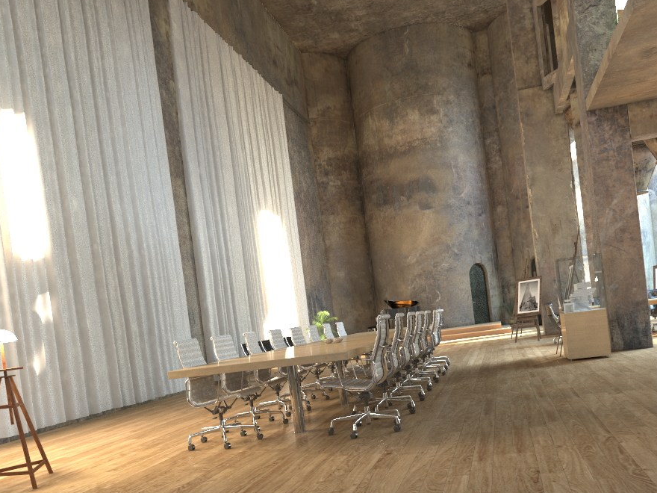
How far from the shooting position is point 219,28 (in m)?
18.5

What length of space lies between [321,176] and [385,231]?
3310 mm

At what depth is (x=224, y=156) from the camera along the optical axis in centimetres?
1674

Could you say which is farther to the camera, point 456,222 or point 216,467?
point 456,222

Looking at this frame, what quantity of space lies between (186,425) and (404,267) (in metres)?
17.9

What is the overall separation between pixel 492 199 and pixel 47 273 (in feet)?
64.8

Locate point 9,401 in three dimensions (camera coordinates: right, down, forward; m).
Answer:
(-2.62, 1.27, 5.30)

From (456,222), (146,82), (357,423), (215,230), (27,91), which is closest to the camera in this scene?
(357,423)

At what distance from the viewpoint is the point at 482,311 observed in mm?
24835

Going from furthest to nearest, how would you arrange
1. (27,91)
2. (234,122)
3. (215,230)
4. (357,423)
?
(234,122)
(215,230)
(27,91)
(357,423)

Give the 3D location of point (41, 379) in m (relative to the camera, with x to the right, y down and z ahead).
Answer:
(-3.94, 1.81, 8.89)

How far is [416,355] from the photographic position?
331 inches

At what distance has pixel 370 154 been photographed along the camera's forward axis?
86.1ft

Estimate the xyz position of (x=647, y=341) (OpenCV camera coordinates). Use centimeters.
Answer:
(507, 150, 1025)

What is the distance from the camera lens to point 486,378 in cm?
878

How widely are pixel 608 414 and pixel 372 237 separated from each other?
21442 millimetres

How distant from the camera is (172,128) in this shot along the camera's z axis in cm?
1463

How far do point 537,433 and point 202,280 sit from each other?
1063cm

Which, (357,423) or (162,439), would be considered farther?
(162,439)

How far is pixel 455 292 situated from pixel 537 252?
7144 mm

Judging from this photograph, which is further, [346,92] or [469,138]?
[346,92]

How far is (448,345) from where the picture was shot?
18.3 metres

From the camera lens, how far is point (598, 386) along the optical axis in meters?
6.70
